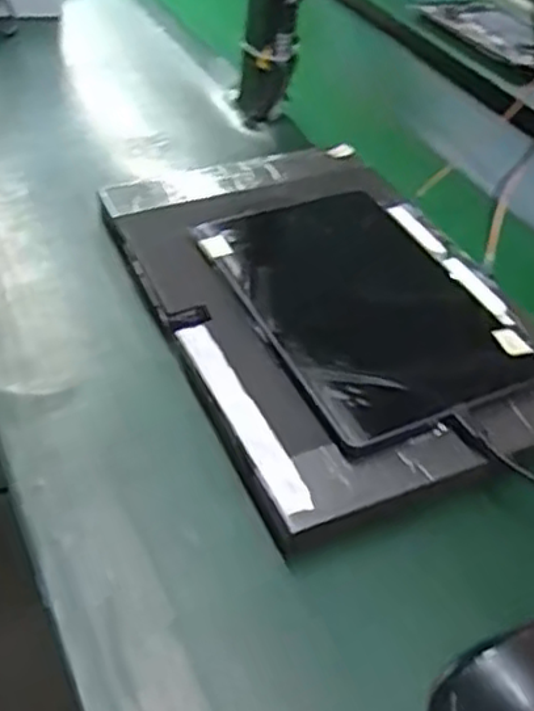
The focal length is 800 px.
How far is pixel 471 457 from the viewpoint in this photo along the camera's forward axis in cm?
51.6

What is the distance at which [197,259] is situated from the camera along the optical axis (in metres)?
0.627

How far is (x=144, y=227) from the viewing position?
2.178ft

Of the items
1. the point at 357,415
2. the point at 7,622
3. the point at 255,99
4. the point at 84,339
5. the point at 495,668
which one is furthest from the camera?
the point at 7,622

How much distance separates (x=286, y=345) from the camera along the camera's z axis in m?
0.555

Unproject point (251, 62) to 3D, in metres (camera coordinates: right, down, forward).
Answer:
(-0.017, -0.314, 0.836)

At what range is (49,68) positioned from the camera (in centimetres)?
88.4

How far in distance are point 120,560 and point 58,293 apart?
23.8cm

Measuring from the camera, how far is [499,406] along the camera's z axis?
1.761 feet

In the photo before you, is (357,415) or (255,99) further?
(255,99)

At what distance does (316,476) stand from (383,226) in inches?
10.00

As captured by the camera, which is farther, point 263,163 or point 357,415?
point 263,163

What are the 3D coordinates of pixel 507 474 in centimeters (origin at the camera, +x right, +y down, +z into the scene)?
(15.1, 7.4, 51.3)

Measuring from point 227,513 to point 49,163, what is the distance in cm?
46.4

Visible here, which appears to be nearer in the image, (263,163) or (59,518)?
(59,518)

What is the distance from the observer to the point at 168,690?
42.4 cm

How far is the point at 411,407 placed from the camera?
0.528 metres

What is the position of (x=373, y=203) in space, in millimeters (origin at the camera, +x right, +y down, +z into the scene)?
(91, -130, 681)

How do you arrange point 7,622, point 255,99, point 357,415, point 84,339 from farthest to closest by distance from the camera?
point 7,622
point 255,99
point 84,339
point 357,415

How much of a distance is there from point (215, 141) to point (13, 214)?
24.5cm

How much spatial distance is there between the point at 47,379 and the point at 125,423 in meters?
0.066

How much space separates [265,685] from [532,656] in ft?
0.449

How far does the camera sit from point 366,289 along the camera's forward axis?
0.605 meters
